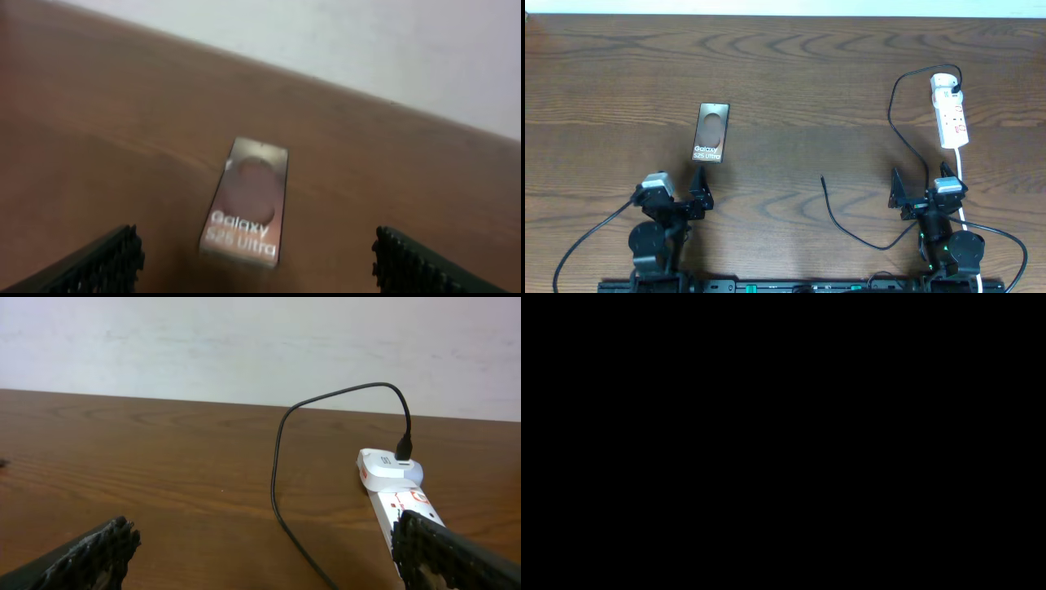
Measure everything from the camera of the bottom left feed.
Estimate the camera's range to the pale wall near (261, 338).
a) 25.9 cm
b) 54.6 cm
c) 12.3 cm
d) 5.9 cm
b
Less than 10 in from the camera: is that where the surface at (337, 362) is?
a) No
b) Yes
a
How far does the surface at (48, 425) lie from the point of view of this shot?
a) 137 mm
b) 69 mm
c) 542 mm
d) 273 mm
c
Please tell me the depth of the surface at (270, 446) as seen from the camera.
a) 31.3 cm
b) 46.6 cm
b
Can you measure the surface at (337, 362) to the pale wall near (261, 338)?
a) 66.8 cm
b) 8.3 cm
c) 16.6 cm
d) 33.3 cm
c
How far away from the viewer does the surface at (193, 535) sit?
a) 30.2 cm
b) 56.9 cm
a
